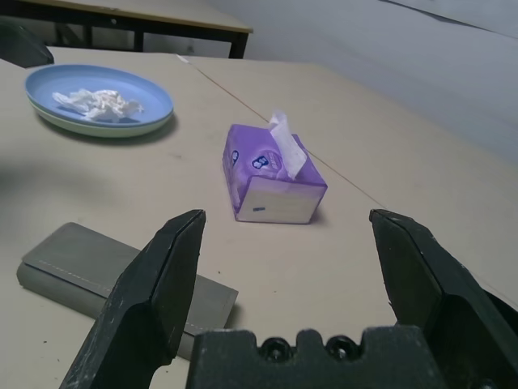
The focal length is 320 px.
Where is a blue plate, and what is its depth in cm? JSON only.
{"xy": [63, 79], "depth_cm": 47.6}
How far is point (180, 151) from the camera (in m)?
0.445
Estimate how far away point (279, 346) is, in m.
0.063
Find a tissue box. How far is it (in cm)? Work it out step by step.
Pixel: (265, 196)
Endpoints: (272, 222), (276, 144)
Size in pixels = √((276 - 272)² + (222 - 144)²) = 78 px
True size ≈ 9.1 cm
Distance from the camera = focal length · true size / size in pixels = 320 · 9.1 / 78 = 37.3 cm
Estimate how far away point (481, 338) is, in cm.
6.9
